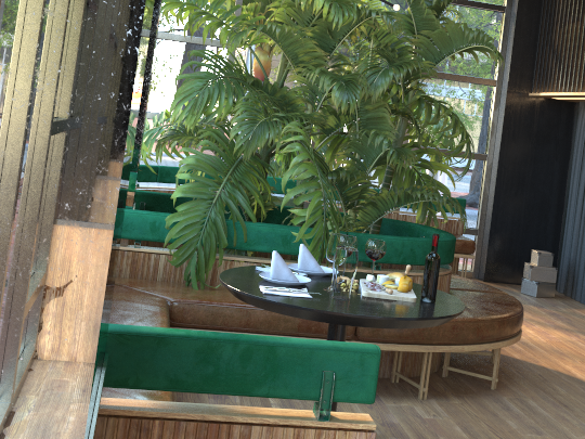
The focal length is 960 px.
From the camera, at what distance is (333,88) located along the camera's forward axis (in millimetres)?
5599

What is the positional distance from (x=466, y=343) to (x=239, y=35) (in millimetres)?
2249

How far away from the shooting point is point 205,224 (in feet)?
18.0

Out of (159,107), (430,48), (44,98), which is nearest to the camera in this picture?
(44,98)

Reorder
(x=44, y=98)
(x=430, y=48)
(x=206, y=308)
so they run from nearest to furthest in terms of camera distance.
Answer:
(x=44, y=98) → (x=206, y=308) → (x=430, y=48)

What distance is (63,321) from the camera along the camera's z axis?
5.61 feet

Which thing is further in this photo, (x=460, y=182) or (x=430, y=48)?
(x=460, y=182)

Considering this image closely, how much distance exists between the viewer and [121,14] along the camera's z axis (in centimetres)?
166

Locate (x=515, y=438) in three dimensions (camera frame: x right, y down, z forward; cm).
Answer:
(114, 111, 504)

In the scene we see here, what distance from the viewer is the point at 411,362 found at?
19.7ft

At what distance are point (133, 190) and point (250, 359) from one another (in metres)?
3.00

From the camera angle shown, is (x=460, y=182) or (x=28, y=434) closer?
(x=28, y=434)

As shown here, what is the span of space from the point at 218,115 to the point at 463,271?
483 centimetres

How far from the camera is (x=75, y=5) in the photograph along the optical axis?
1.64 m

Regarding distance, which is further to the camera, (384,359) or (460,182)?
(460,182)

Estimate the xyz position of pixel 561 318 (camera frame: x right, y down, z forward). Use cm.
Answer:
(241, 88, 865)

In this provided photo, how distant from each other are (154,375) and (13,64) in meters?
1.34

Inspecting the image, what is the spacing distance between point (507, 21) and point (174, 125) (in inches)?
185

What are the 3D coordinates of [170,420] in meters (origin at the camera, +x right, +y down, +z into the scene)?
(-0.34, 0.56, 2.89)

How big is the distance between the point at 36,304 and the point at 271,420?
4.14 ft

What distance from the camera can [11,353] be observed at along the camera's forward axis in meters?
1.70

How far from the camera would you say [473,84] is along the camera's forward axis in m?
10.2

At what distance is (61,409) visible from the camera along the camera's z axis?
5.66 ft
